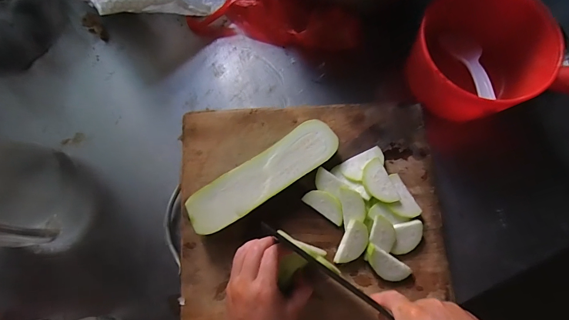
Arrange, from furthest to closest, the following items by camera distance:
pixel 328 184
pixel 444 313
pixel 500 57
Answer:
pixel 500 57 > pixel 328 184 > pixel 444 313

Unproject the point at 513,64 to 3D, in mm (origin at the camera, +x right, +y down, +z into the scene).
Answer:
(342, -143, 494)

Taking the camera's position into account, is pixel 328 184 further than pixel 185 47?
No

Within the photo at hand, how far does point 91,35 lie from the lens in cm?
56.0

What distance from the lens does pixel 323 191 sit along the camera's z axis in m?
0.447

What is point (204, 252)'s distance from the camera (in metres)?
0.444

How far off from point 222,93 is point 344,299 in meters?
0.353

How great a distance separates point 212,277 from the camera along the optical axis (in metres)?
0.437

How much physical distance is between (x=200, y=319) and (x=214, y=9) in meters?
0.462

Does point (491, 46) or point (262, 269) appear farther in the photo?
point (491, 46)

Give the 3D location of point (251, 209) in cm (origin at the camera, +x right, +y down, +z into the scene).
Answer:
(-4.3, 6.4, 43.2)

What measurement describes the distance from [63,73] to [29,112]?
87 millimetres

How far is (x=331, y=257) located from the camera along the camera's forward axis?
0.438 meters

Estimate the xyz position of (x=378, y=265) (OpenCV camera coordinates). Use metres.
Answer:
(0.121, 0.136, 0.425)

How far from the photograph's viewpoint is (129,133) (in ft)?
1.725

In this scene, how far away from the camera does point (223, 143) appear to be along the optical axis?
0.480 m

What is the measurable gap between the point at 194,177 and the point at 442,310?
0.341 metres

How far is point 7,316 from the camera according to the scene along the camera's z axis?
461 millimetres

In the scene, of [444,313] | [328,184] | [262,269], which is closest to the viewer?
[444,313]

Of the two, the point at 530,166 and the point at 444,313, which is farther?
the point at 530,166

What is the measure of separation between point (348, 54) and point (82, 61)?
0.439 m

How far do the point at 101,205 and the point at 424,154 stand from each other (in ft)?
1.565

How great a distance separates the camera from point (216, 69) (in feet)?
1.783
